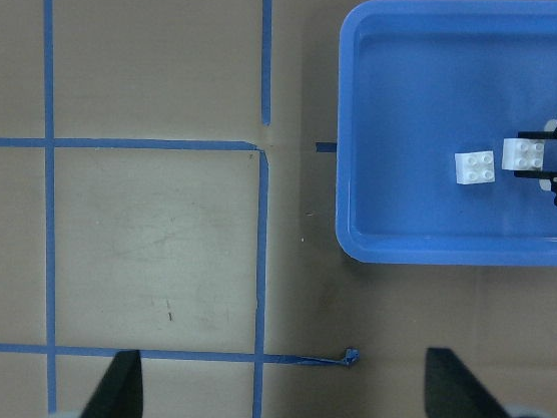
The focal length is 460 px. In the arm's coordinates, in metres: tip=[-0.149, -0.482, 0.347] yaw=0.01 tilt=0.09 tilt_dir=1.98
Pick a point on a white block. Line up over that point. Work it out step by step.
White block: pixel (475, 165)
Spot straight below the gripper: (275, 228)
Gap right in the picture ~ 0.208 m
Gap up in the picture ~ 0.066 m
Picture right, in the arm's axes = (cos(yaw), sin(yaw)) = (cos(0.01), sin(0.01)) = (1.000, 0.010)
Picture up, in the arm's axes = (-sin(yaw), cos(yaw)) = (-0.010, 1.000)
Move = gap right * picture right + gap up * picture up = 0.208 * (1.000, 0.010) + 0.066 * (-0.010, 1.000) = (0.207, 0.068) m
New position = tip + move = (-0.149, -0.482) + (0.207, 0.068) = (0.058, -0.414) m
Distance to move = sqrt(0.207**2 + 0.068**2) = 0.218 m
Lined up already (within 0.02 m)? 0.218 >= 0.02, so no
